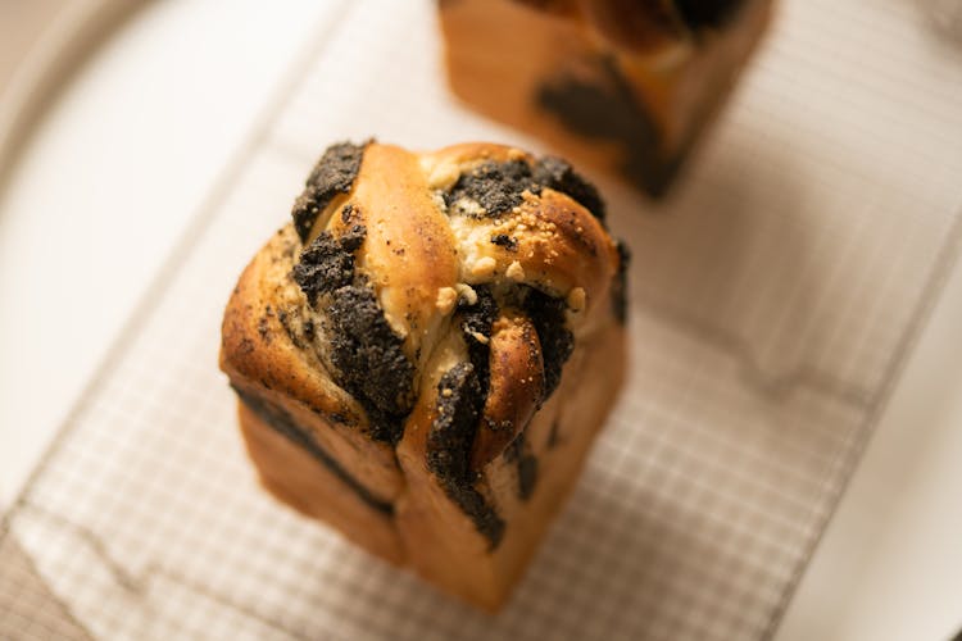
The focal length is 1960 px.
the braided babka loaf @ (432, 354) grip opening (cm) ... 10
